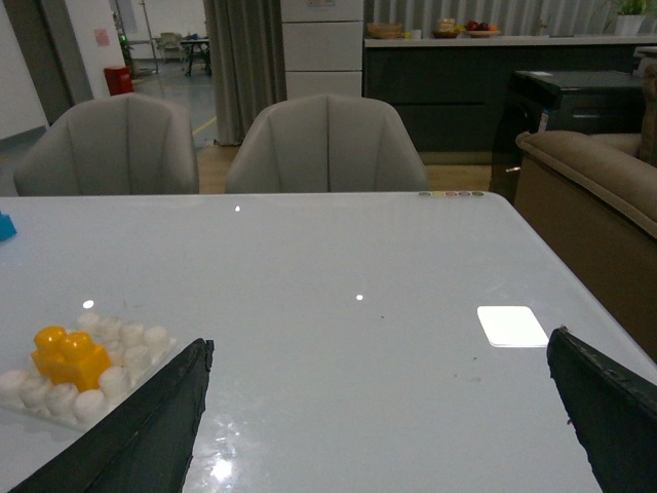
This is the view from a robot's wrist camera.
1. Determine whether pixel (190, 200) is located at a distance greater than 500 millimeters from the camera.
Yes.
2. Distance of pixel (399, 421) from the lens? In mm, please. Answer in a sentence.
The picture puts pixel (399, 421) at a depth of 392 millimeters.
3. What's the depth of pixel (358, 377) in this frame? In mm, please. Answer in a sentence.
Pixel (358, 377) sits 440 millimeters from the camera.
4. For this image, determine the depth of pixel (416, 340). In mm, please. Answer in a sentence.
Seen from the camera, pixel (416, 340) lies at a depth of 490 millimeters.
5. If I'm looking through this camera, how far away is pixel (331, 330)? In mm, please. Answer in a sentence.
From where the picture was taken, pixel (331, 330) is about 508 millimeters away.
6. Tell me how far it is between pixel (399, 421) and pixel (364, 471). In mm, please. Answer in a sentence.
The distance from pixel (399, 421) to pixel (364, 471) is 62 millimeters.
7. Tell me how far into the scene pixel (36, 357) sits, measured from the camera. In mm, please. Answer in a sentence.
The estimated depth of pixel (36, 357) from the camera is 387 millimeters.
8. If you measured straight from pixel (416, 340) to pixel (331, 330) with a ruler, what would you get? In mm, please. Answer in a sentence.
Between pixel (416, 340) and pixel (331, 330), the distance is 104 millimeters.
